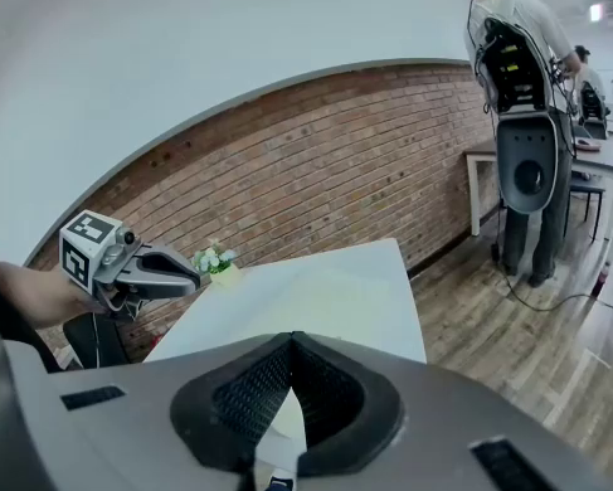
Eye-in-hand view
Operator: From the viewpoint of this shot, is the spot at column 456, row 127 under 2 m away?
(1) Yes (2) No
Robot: (1) Yes
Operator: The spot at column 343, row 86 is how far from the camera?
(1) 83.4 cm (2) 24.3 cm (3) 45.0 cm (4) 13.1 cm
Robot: (1) 83.4 cm
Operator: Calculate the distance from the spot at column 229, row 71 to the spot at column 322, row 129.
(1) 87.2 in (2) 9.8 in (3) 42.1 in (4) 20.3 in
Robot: (4) 20.3 in
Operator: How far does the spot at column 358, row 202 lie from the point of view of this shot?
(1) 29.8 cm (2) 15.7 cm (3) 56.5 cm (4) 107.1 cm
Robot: (4) 107.1 cm
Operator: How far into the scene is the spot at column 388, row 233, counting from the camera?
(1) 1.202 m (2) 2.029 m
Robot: (1) 1.202 m
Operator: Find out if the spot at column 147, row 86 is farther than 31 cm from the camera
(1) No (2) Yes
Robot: (2) Yes
